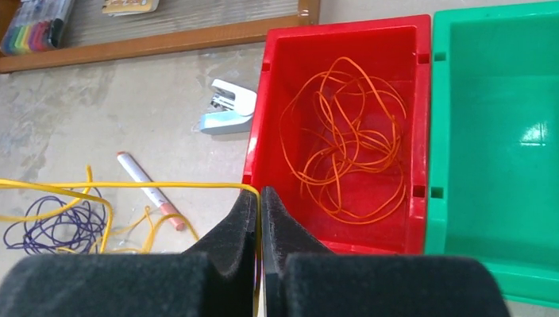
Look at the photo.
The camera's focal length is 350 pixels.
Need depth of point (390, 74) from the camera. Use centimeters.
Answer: 28.7 centimetres
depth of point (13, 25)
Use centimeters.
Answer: 48.1 centimetres
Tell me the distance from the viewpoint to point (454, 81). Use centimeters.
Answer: 29.0 centimetres
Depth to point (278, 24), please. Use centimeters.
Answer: 34.2 centimetres
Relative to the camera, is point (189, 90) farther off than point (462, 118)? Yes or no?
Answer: Yes
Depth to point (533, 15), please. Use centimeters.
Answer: 21.5 centimetres
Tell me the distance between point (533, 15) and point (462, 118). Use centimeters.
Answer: 8.9 centimetres
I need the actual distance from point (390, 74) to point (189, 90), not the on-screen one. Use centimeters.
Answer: 21.8 centimetres
